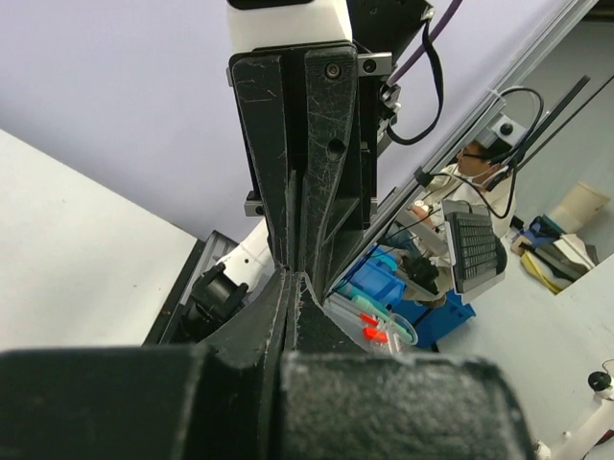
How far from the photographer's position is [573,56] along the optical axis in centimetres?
366.3

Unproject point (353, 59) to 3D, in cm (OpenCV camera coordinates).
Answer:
(2.0, -7.3, 15.8)

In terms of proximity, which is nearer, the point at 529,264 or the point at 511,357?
the point at 511,357

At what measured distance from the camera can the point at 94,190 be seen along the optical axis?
75.6 centimetres

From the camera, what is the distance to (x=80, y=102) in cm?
74.6

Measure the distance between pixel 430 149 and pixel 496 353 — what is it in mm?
2128

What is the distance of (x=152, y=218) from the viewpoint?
2.623 ft

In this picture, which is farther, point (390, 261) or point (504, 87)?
point (390, 261)

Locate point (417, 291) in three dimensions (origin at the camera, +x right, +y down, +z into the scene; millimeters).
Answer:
(443, 226, 1480)

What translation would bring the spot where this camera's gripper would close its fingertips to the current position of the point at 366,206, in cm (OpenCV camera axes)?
(4.0, -3.3, 6.3)

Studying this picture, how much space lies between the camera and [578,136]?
3.213 m

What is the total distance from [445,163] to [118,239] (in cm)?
65.1

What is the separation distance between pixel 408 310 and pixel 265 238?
1759mm

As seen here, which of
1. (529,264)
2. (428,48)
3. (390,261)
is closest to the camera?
(428,48)

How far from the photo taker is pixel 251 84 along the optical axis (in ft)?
0.546

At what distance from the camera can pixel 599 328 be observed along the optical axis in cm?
202.7

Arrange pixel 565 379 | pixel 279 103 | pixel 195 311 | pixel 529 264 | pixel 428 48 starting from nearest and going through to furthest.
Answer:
pixel 279 103 → pixel 428 48 → pixel 195 311 → pixel 565 379 → pixel 529 264

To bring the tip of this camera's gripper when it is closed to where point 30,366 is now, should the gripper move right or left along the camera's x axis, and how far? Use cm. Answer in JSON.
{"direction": "left", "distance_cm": 1.9}

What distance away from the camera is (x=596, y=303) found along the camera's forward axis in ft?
6.926

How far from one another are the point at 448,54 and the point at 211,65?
43.9cm

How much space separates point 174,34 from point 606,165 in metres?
3.364

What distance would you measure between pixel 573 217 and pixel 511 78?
2.488 m

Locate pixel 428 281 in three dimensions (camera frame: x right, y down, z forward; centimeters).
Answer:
(49.0, 18.7, 149.9)

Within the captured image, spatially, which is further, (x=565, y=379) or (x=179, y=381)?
(x=565, y=379)

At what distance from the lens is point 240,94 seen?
0.168m

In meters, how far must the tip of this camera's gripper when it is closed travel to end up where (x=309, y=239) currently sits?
0.022

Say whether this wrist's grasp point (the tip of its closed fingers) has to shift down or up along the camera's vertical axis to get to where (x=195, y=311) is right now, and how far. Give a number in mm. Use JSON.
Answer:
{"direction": "down", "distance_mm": 108}
